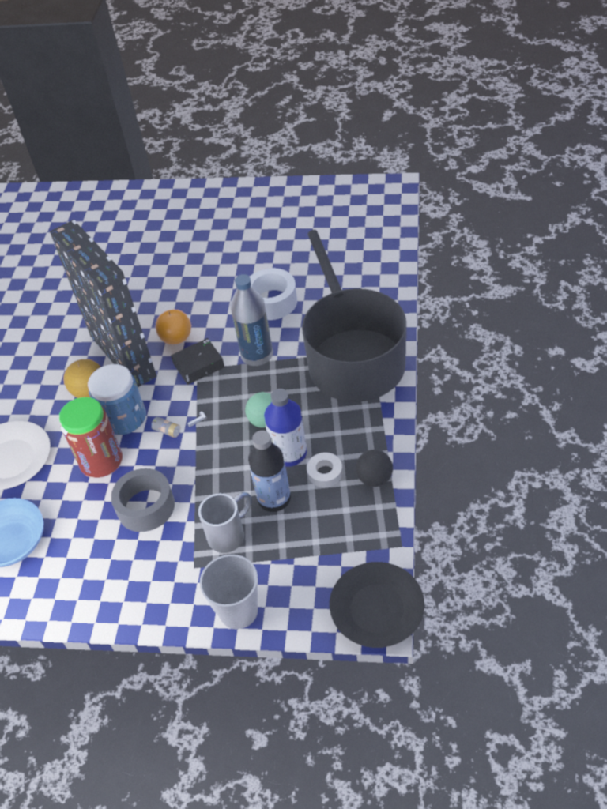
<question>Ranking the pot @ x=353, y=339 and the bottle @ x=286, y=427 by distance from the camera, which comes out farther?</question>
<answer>Probably the pot.</answer>
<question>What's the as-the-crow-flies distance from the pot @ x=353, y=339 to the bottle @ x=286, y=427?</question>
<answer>About 0.35 meters apart.</answer>
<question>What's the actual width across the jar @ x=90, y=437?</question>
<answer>Around 0.08 meters, I'd say.</answer>
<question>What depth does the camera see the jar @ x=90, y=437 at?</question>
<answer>Depth: 1.62 meters.</answer>
